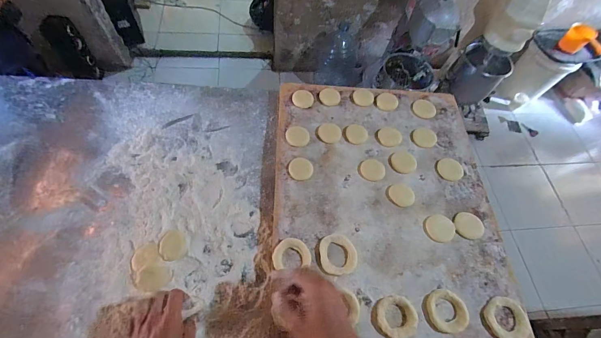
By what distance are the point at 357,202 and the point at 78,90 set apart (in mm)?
652

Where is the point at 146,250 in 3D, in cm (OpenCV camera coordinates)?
(-25.5, 13.5, 48.4)

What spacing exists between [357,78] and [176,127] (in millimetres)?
1622

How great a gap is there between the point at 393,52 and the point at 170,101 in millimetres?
1580

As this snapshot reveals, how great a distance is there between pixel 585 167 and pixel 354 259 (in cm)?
249.4

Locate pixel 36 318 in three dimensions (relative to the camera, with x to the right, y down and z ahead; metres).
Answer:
(-0.401, 0.228, 0.444)

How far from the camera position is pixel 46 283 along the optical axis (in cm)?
46.8

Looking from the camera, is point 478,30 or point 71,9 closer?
point 71,9

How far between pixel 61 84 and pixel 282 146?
52.1 cm

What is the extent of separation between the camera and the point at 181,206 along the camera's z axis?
0.545m

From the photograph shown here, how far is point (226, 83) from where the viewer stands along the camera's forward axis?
1957mm

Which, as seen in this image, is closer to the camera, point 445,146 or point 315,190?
point 315,190

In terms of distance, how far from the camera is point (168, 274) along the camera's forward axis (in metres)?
0.481

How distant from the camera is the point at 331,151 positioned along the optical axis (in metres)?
0.605

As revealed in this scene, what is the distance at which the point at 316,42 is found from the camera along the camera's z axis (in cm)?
193.5

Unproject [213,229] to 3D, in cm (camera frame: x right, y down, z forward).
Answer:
(-15.8, 11.0, 52.8)

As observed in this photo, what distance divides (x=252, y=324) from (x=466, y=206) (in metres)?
0.446

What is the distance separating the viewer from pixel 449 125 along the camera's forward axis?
0.665m

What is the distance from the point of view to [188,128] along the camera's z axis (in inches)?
25.05

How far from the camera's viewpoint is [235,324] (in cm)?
46.3

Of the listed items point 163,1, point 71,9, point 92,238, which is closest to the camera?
point 92,238

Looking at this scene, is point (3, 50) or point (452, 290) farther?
point (3, 50)

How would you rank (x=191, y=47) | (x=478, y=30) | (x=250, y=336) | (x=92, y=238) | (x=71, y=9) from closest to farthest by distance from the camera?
(x=250, y=336) → (x=92, y=238) → (x=71, y=9) → (x=478, y=30) → (x=191, y=47)
